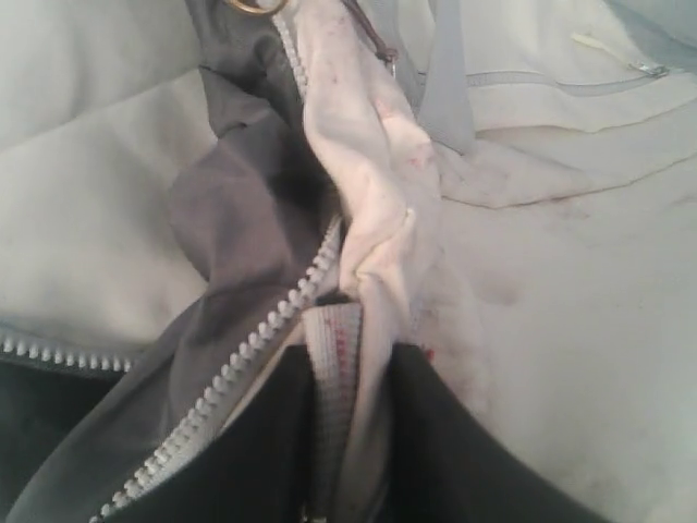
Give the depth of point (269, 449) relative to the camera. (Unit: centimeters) 7.3
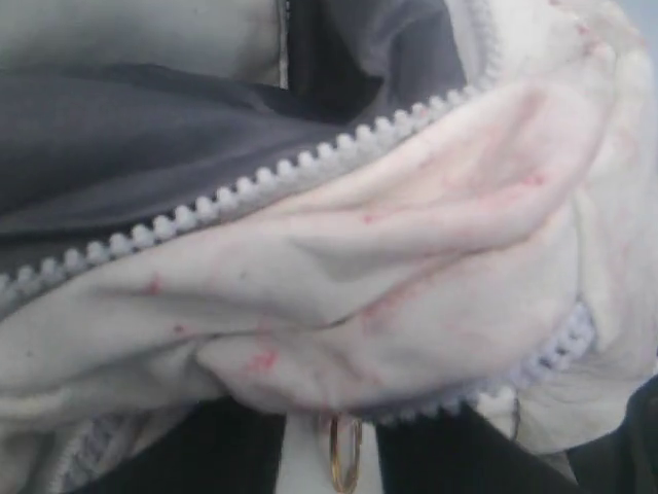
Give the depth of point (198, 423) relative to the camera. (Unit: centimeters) 7.5
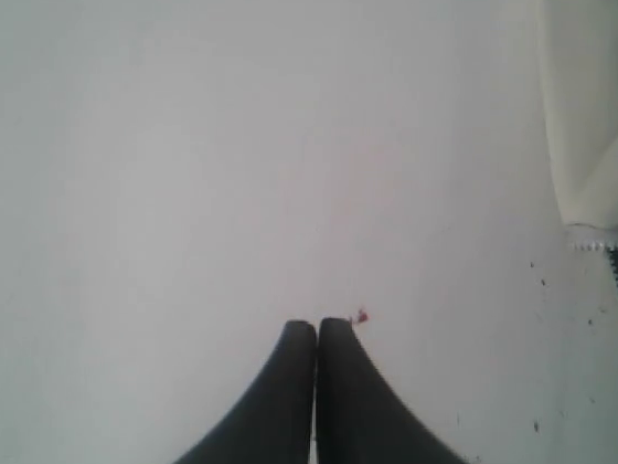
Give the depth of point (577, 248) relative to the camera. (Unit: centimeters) 28.9
